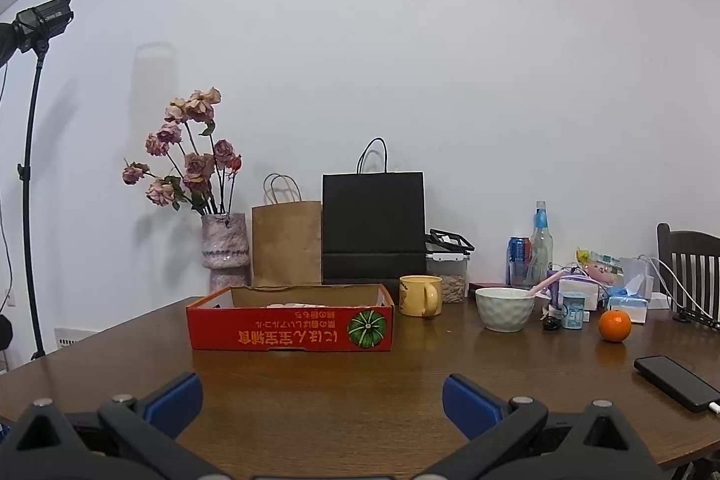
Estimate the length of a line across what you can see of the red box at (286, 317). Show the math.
Actual size ≈ 31.7 cm
Endpoints: (187, 317), (392, 317)
Size in the image = 392 - 187 = 205 px
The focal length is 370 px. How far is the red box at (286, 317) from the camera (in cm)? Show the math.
Distance from the camera = focal length × actual size / size in the image = 370 × 31.7 / 205 = 57.2 cm
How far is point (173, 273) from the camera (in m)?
1.11
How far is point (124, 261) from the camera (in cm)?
113.6
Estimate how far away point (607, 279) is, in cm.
78.2
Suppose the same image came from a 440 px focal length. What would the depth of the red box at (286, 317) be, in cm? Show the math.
Distance from the camera = focal length × actual size / size in the image = 440 × 31.7 / 205 = 68.0 cm
